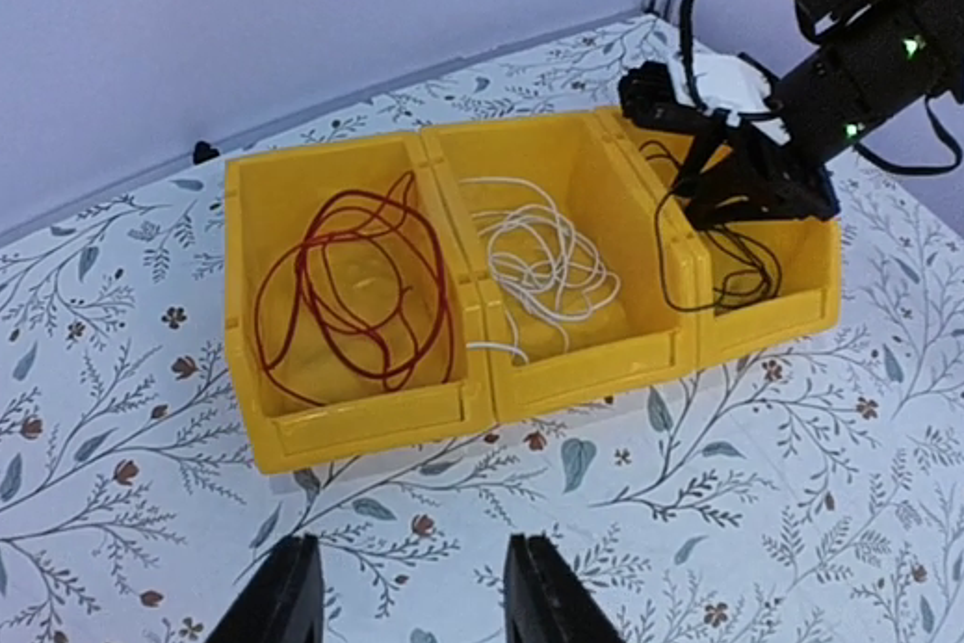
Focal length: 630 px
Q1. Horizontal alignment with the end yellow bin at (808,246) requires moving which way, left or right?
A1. Right, as far as I can tell.

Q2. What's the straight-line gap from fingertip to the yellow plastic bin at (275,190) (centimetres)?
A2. My estimate: 30.7 centimetres.

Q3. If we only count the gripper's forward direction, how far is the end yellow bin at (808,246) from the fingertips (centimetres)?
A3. Approx. 25.9 centimetres.

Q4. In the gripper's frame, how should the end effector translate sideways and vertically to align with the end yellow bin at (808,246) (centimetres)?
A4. To line the gripper up with the end yellow bin at (808,246) in its own frame, it should move 25.5 centimetres to the right and 6.8 centimetres down.

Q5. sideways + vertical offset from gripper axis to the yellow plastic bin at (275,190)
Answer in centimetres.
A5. Move the gripper 8.4 centimetres to the left and 4.7 centimetres down.

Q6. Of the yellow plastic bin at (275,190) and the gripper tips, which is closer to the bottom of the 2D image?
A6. The gripper tips are nearer the bottom of the 2D image than the yellow plastic bin at (275,190).

